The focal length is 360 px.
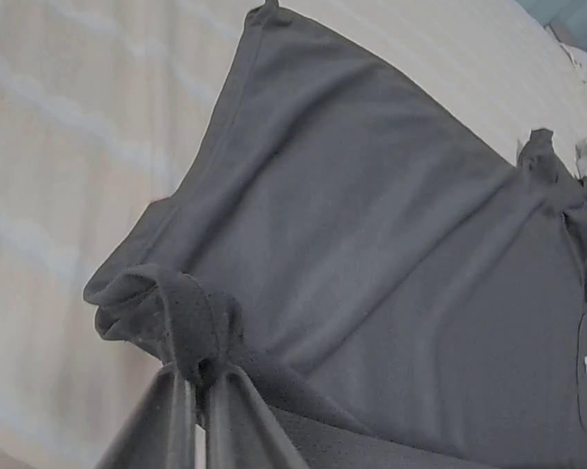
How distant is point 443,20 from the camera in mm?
530

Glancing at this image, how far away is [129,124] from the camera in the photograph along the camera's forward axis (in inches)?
7.69

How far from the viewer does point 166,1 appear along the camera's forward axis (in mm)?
238

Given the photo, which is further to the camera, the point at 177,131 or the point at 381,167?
the point at 381,167

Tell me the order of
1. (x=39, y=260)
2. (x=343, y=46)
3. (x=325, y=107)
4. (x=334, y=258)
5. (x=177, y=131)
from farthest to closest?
(x=343, y=46), (x=325, y=107), (x=334, y=258), (x=177, y=131), (x=39, y=260)

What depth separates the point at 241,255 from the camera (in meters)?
0.21

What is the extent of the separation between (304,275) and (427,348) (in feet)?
0.36

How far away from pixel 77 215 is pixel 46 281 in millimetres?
39

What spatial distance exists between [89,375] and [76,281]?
4.8 cm

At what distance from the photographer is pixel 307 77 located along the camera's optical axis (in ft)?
0.93

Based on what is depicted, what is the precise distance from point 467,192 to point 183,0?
0.31m

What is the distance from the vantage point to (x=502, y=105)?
0.52 meters

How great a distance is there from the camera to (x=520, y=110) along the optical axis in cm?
56.4

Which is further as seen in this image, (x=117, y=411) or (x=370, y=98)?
(x=370, y=98)

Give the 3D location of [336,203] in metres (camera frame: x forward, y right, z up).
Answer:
(0.259, 0.030, 0.022)

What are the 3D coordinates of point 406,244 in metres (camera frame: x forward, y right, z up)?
(0.271, 0.083, -0.009)

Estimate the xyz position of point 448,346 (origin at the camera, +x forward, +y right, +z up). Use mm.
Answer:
(274, 120, -86)

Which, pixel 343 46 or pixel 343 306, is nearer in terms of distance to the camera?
pixel 343 306

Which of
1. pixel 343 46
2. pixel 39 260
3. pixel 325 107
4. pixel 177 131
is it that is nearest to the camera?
pixel 39 260

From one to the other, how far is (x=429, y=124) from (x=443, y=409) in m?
0.26

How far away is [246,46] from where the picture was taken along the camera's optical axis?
263 millimetres

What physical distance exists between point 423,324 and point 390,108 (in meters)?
0.19

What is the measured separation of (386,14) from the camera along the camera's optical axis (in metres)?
0.42
